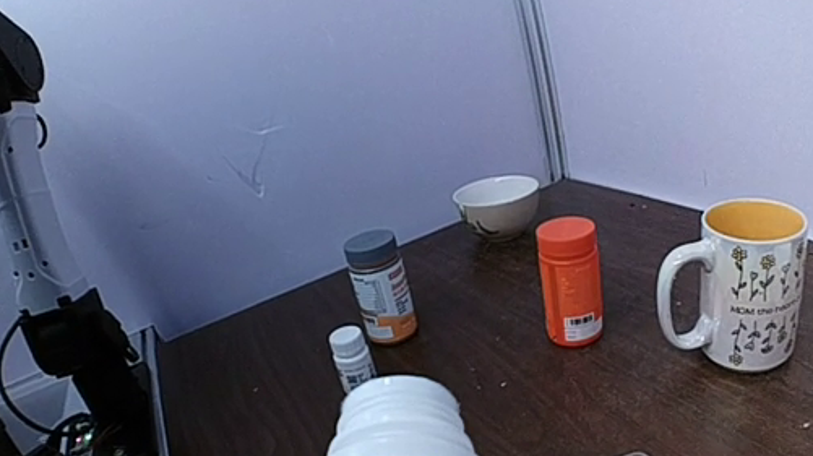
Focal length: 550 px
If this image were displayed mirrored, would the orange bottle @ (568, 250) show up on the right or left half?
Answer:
Left.
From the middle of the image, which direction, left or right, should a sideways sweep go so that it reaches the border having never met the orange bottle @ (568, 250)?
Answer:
Left.
